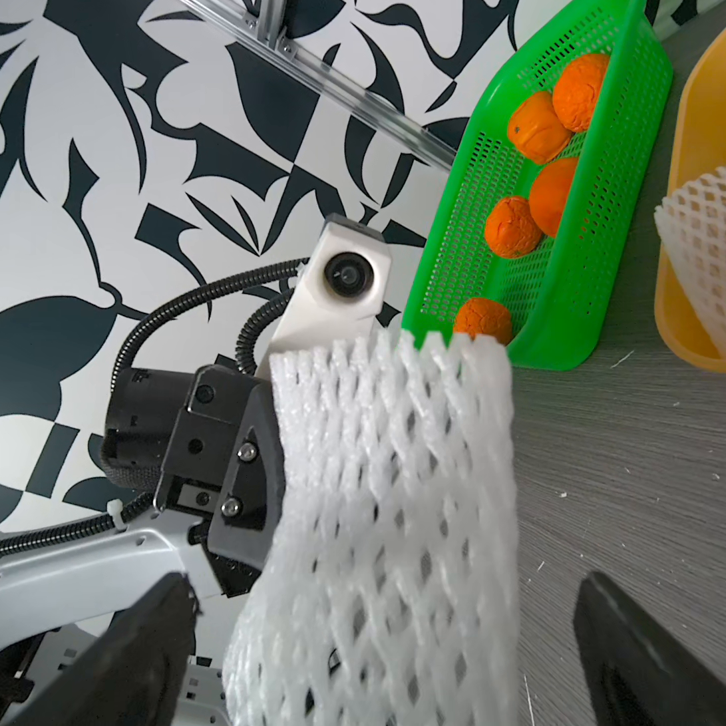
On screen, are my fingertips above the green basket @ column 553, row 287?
No
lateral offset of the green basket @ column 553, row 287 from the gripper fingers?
Right 12.0 centimetres
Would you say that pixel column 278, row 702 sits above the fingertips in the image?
No
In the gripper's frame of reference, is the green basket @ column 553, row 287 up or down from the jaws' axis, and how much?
Down 3.1 centimetres
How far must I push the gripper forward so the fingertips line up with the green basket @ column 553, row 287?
Approx. 25.3 centimetres
